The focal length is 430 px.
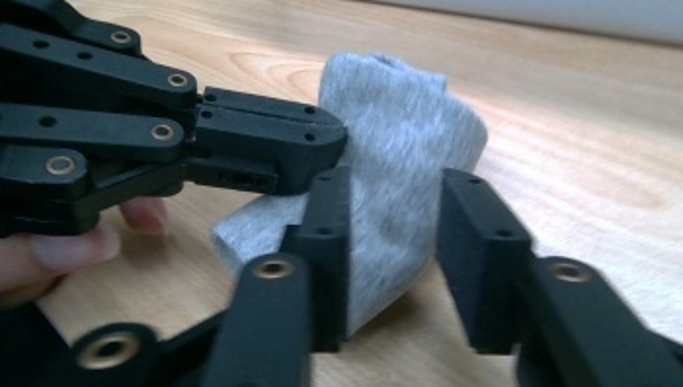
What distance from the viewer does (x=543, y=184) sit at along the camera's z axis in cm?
13.3

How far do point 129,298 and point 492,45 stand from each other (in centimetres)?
17.3

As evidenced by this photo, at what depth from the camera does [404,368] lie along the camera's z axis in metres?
0.114

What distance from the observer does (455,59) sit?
178 mm

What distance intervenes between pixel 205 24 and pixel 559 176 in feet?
0.713

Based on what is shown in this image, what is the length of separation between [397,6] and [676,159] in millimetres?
141

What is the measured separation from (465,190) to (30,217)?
0.308ft

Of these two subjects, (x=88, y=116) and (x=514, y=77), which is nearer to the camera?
(x=88, y=116)

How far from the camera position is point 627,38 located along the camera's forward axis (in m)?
0.157

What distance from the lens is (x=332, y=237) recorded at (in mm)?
70

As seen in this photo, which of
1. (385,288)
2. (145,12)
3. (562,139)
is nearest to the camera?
(385,288)

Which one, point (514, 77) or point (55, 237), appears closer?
point (55, 237)

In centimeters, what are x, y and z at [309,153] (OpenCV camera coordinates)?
(-0.8, -1.1, 11.4)

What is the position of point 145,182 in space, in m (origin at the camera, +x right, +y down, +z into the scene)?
(-0.047, -0.003, 0.105)

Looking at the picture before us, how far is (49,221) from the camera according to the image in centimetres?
9.7

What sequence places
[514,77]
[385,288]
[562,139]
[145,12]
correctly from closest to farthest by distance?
[385,288], [562,139], [514,77], [145,12]

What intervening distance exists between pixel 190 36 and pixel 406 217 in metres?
0.209

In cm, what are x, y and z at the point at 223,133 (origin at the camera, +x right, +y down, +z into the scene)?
(-3.0, -1.5, 10.9)

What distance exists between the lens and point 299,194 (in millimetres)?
114

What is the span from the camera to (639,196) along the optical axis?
0.399ft

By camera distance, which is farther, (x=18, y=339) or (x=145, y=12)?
(x=145, y=12)

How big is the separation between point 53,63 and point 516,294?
12.0 cm

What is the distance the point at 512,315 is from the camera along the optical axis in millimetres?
70
